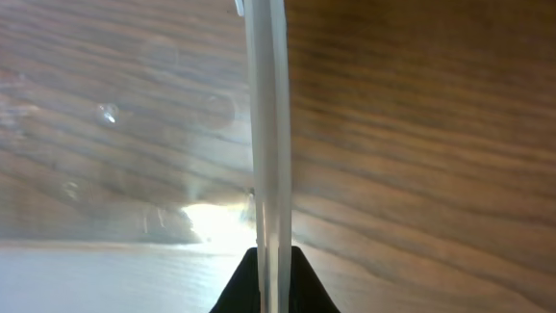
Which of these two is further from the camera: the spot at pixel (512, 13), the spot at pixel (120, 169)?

The spot at pixel (120, 169), I'd say.

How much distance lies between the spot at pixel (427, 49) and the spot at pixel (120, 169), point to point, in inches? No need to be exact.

About 7in apart.

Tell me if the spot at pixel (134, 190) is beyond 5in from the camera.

yes

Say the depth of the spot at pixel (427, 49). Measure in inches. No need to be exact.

Depth: 6in.

